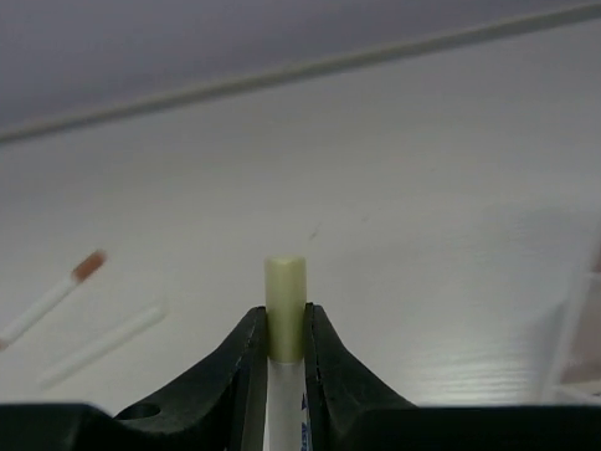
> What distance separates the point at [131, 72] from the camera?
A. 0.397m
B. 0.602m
B. 0.602m
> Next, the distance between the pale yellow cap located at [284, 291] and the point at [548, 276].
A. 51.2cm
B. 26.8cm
B. 26.8cm
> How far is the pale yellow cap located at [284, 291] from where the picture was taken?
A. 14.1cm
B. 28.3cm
A. 14.1cm
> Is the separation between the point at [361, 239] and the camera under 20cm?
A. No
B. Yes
A. No
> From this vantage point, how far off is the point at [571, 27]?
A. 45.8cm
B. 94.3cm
A. 45.8cm
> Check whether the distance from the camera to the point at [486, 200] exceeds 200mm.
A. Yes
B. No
A. Yes
